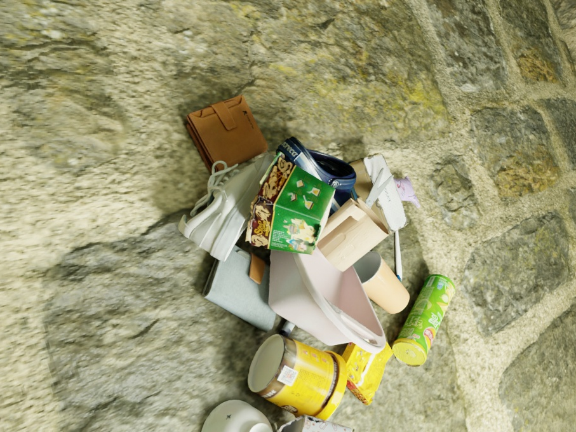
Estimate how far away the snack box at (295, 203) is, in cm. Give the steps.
Edge pixels: (284, 154), (249, 243)
True span across the view: about 14.6 cm
Span in the image = sqrt((284 - 249)^2 + (243 - 154)^2) = 96 px
Focal length: about 580 px
Depth = focal length * true span / span in the image = 580 * 14.6 / 96 = 88.2 cm
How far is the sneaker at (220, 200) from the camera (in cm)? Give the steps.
Edge pixels: (272, 153), (210, 255)
True span across the view: about 18.7 cm
Span in the image = sqrt((272 - 210)^2 + (255 - 153)^2) = 119 px
Depth = focal length * true span / span in the image = 580 * 18.7 / 119 = 91.1 cm
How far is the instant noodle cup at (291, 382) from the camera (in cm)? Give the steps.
Edge pixels: (251, 362), (344, 393)
True span across the view: about 15.1 cm
Span in the image = sqrt((344 - 251)^2 + (393 - 362)^2) = 98 px
Depth = focal length * true span / span in the image = 580 * 15.1 / 98 = 89.4 cm
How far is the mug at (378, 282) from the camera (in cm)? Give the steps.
Edge pixels: (360, 258), (400, 311)
True span across the view: about 13.1 cm
Span in the image = sqrt((400 - 360)^2 + (311 - 258)^2) = 66 px
Depth = focal length * true span / span in the image = 580 * 13.1 / 66 = 115.1 cm
